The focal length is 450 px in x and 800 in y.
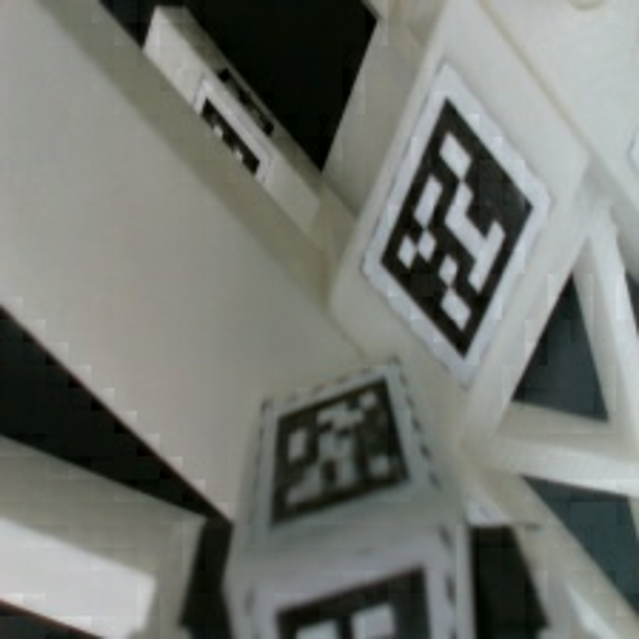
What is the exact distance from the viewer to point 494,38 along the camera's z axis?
75 mm

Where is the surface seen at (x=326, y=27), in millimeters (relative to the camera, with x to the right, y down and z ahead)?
(1, -58, 163)

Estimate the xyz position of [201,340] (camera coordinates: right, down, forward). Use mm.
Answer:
(-22, 3, 82)

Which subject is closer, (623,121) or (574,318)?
(623,121)

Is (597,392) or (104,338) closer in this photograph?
(104,338)

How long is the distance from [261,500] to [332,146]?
0.11 m

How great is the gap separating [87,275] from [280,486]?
42 mm

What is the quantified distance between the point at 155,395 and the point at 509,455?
0.233 feet

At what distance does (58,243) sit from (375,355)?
5.7 centimetres

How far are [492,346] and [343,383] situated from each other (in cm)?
2.9

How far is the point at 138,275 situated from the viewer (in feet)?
0.26

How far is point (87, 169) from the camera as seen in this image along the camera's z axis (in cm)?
7.6

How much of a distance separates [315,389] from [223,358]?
1.7 centimetres

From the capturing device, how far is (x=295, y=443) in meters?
0.07

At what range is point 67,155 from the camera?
0.249 feet

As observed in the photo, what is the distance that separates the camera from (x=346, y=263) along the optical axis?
0.08m

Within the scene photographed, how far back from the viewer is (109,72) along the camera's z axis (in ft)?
0.25

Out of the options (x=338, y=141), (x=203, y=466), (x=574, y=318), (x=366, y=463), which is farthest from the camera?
(x=574, y=318)

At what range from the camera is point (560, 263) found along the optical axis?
88 mm

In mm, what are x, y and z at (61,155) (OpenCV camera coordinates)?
(-44, -15, 76)

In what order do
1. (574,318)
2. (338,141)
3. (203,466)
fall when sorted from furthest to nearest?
(574,318)
(338,141)
(203,466)

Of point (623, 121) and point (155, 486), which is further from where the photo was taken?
point (155, 486)

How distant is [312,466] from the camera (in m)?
0.07
